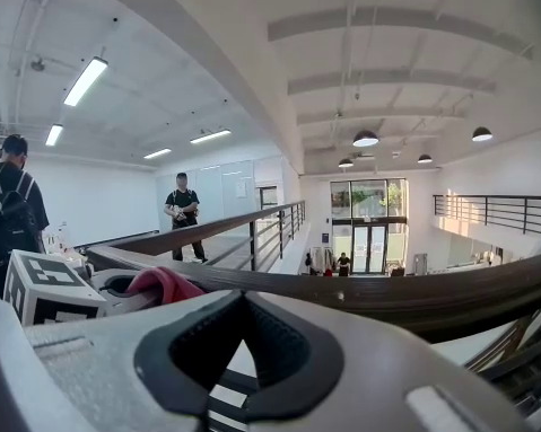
### Checking: how far is point (277, 67) from my camera right now?
A) 2.61 metres
B) 5.57 metres
C) 1.22 metres
A

### How far is point (116, 72) located from point (201, 172)?
A) 1.36 metres
B) 2.28 metres
C) 6.37 metres
D) 3.81 metres
D

### How far off is point (201, 172) from whoever took this picture?
A) 5.37 metres
B) 3.53 metres
A

### Estimate depth: point (302, 121).
A) 4.70 metres
B) 7.11 metres
C) 3.10 metres
A

### Tell me how far it is between point (291, 95) and point (277, 67).
A) 2.69 metres
B) 1.57 metres
C) 0.92 metres
C

### Estimate the camera's range to point (291, 95).
A) 3.46 metres
B) 4.85 metres
A

### Work out how far point (195, 76) is from the camera's viewpoint.
A) 2.58 metres
B) 4.53 metres
A

### I need to know: is point (112, 90) nearer the camera than point (116, 72) is?
A) No
B) Yes
A

